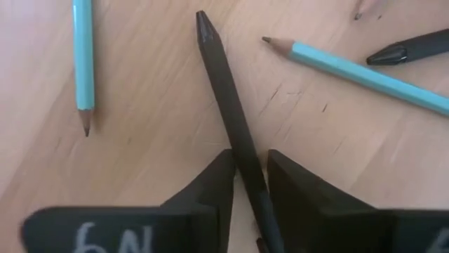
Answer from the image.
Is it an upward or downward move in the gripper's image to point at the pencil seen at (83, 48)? up
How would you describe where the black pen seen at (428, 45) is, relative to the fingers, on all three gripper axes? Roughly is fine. right: 63 millimeters, up: 54 millimeters, back: 10 millimeters
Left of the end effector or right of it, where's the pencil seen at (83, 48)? left
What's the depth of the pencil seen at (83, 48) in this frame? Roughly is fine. about 77 millimeters
